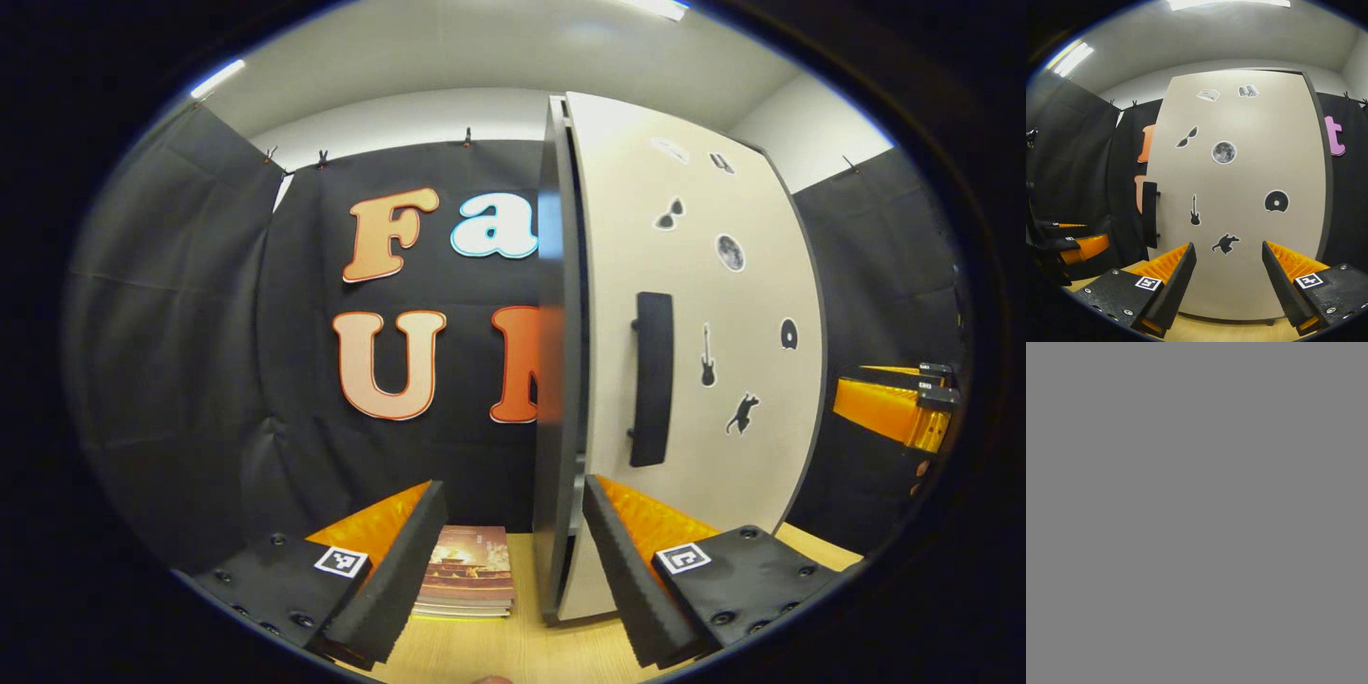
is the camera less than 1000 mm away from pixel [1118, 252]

Yes.

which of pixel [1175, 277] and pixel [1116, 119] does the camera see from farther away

Pixel [1116, 119] sits farther back.

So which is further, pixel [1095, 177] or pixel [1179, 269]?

Probably pixel [1095, 177].

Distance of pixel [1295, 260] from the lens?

81 mm, roughly.

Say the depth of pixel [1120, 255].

About 578 mm from the camera.

